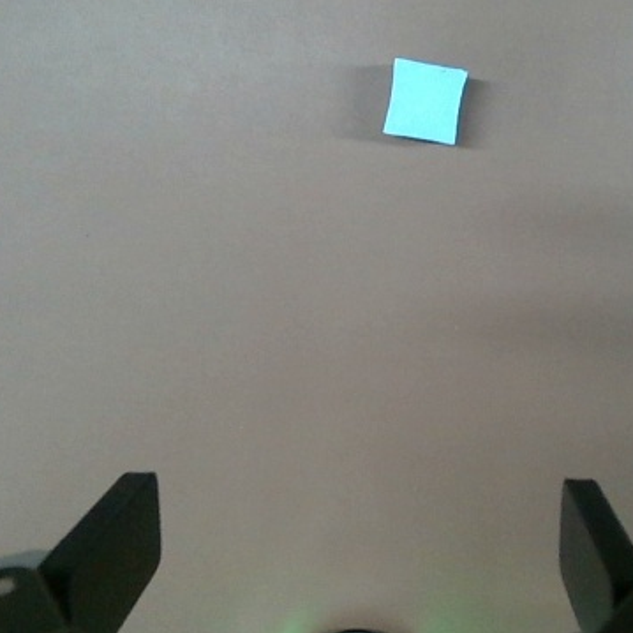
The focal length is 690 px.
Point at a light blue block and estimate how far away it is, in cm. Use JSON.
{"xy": [424, 110], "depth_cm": 53.8}
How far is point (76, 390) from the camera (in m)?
0.648
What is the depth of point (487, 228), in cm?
61.2
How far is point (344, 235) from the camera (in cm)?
61.6
